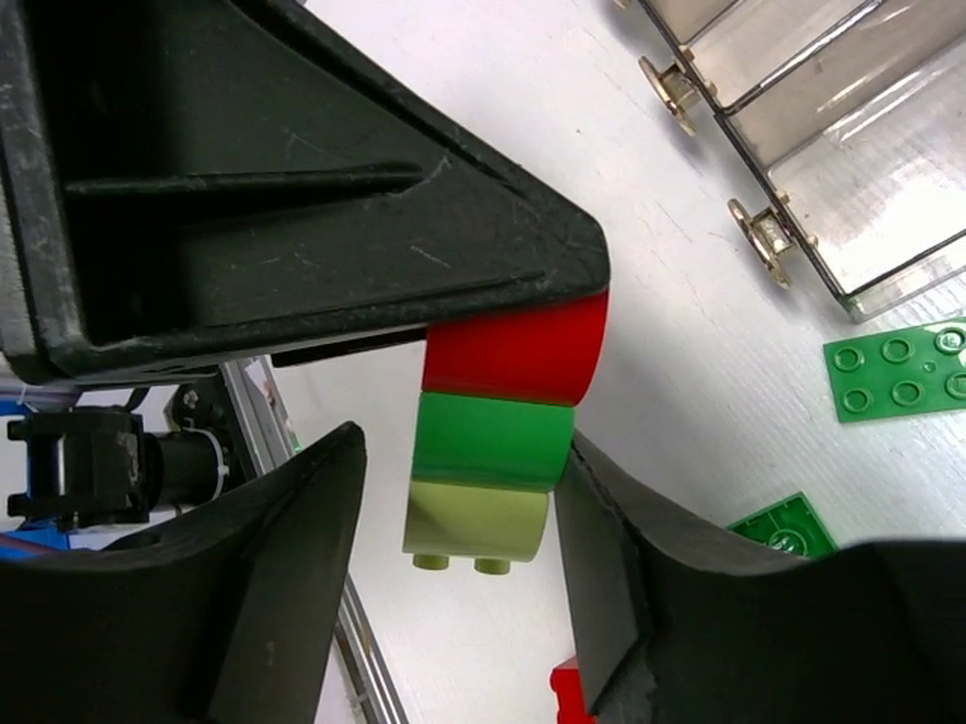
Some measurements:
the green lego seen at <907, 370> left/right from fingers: Right by 16 cm
